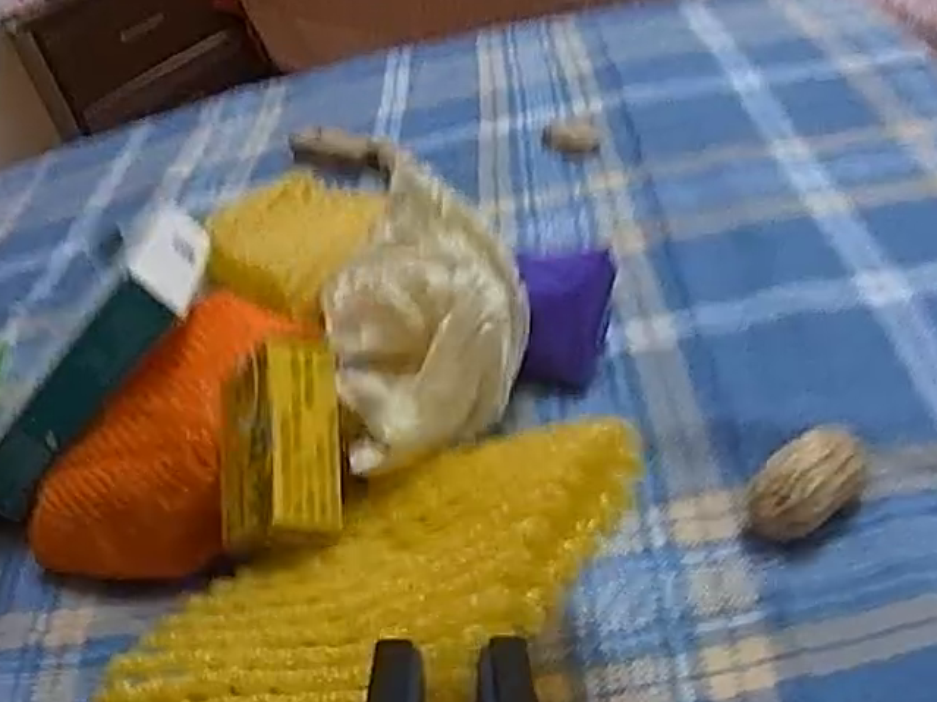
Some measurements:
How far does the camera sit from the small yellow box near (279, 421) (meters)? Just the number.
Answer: 0.177
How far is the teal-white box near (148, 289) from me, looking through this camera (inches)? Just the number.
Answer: 8.1
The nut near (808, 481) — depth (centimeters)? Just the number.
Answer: 16.9
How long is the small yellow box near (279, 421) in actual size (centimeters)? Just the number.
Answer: 4.3
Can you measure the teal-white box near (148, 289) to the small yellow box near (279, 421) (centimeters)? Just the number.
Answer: 5.7
